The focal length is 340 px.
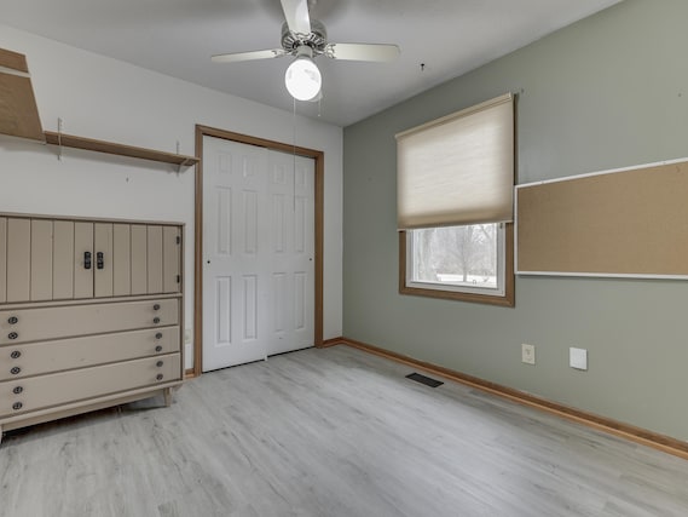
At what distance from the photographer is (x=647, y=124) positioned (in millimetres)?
1969

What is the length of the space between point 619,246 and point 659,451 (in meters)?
1.10

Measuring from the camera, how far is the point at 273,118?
3373 millimetres

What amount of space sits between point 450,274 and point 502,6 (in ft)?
6.16

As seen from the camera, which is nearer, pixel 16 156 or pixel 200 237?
pixel 16 156

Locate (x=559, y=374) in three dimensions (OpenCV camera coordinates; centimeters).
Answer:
(140, 76, 230)

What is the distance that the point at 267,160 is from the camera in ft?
11.1

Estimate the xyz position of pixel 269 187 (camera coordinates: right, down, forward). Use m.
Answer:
(-0.76, -0.72, 3.41)

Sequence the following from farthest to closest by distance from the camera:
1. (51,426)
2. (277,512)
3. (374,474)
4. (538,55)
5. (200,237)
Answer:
1. (200,237)
2. (538,55)
3. (51,426)
4. (374,474)
5. (277,512)

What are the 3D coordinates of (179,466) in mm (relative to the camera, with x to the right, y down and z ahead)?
(-819, 1032, 1656)

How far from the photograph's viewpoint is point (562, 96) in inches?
89.6

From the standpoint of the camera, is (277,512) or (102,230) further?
(102,230)

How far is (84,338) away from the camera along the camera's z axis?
6.42 ft

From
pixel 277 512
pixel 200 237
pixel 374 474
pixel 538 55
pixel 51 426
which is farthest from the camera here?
pixel 200 237

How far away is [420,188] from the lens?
310cm

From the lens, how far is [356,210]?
3.83 meters

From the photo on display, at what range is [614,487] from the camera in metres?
1.60

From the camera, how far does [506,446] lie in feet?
6.28

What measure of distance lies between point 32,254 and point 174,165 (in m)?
1.24

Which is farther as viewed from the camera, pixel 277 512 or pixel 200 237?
pixel 200 237

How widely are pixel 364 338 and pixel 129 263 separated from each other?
2418 mm

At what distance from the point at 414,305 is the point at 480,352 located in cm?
72

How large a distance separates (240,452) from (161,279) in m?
1.21
